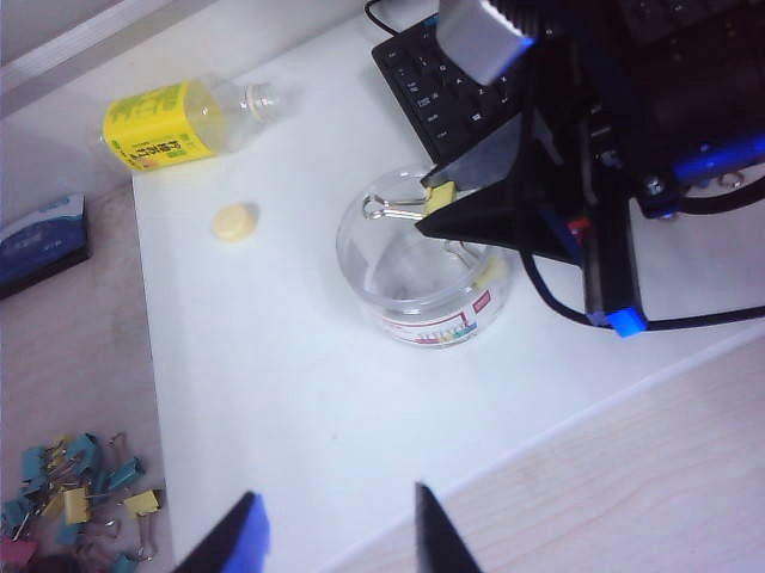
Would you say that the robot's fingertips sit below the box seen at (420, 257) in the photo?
Yes

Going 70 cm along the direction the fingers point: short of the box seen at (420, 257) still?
No

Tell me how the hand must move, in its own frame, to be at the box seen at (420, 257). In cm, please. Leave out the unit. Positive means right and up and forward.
(+2.6, -9.0, +28.8)

